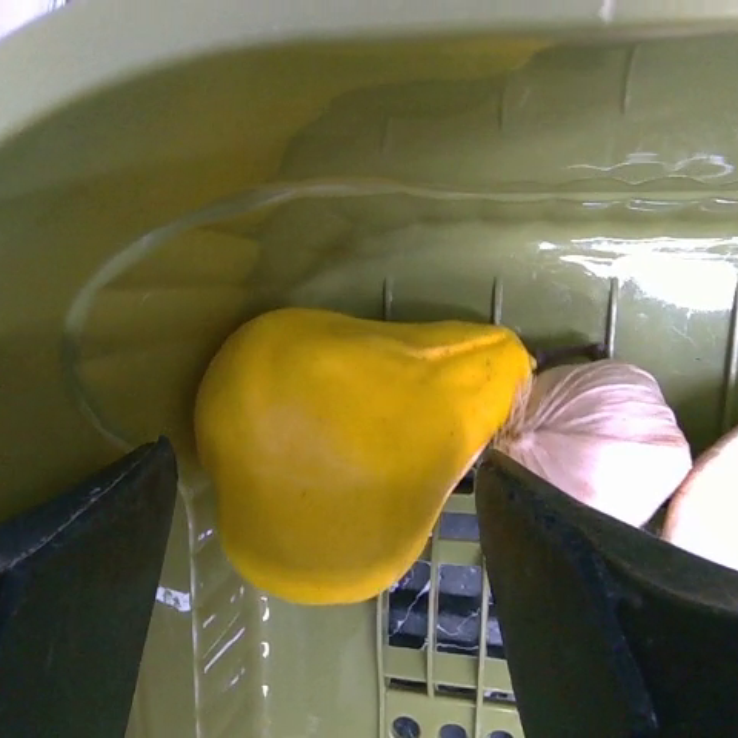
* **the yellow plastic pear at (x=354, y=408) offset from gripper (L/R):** 0.7 centimeters to the right
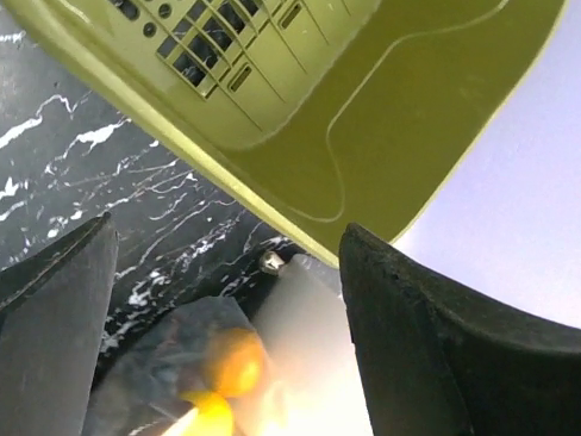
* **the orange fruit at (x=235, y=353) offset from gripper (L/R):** 0.5 centimeters to the right
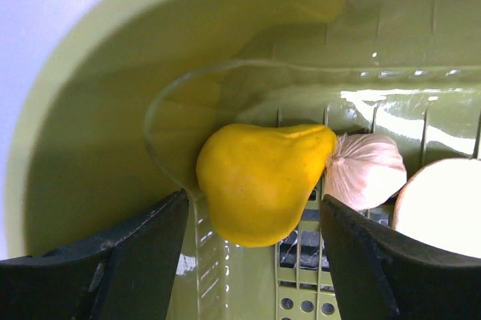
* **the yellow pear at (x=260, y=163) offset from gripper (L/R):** 0.4 centimeters to the right
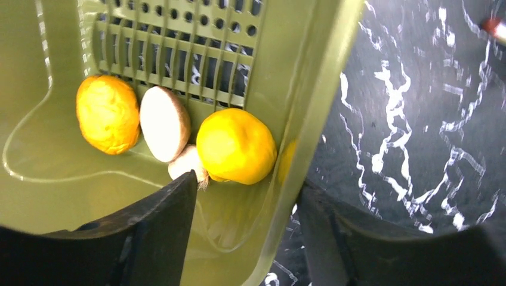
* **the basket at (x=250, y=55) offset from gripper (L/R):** 0.3 centimeters to the right
